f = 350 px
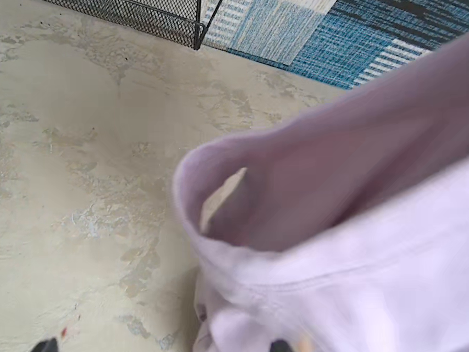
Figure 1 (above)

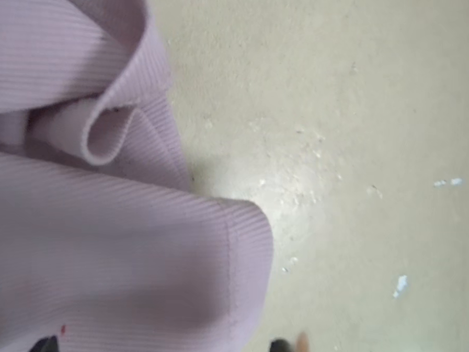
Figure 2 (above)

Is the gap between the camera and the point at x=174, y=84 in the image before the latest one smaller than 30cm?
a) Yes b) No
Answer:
b) No
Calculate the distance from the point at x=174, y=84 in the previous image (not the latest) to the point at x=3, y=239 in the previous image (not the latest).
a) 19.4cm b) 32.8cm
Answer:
b) 32.8cm
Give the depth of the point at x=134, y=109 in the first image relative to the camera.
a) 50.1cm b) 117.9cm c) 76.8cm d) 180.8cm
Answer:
a) 50.1cm
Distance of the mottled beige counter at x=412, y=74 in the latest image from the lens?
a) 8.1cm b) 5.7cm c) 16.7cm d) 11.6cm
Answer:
c) 16.7cm
